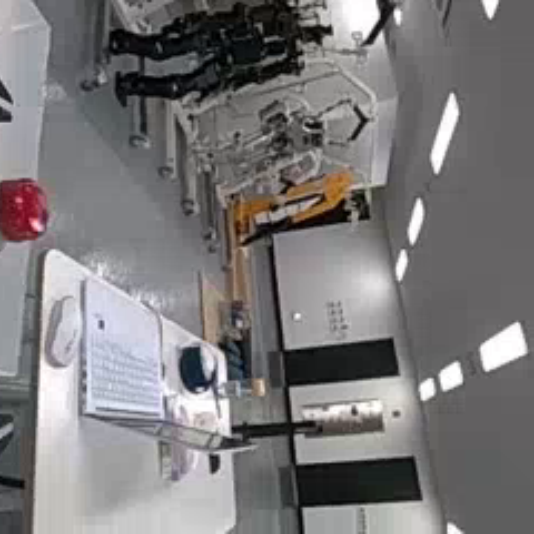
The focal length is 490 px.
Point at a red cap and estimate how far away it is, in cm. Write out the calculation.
Location: (18, 199)
Edges: (16, 182), (23, 239)
Span in the image = √((23 − 16)² + (239 − 182)²) = 57 px
Real span ≈ 3.4 cm
Distance = focal length × real span / span in the image = 490 × 3.4 / 57 = 29.2 cm
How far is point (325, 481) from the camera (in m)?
7.371
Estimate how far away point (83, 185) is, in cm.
230.9
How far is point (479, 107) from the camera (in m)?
4.124
